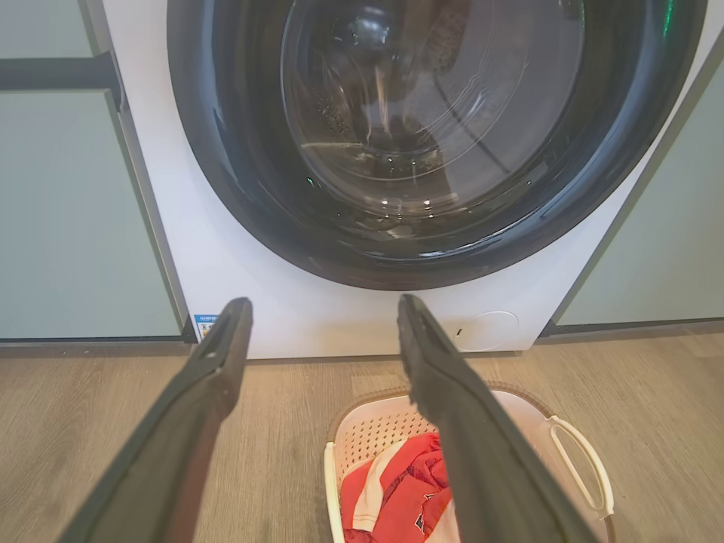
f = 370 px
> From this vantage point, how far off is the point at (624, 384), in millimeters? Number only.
719
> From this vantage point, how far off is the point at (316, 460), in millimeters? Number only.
544
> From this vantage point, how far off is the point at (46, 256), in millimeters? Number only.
437
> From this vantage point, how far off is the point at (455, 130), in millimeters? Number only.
431
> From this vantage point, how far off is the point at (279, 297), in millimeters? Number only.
528
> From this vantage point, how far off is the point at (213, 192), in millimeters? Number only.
403
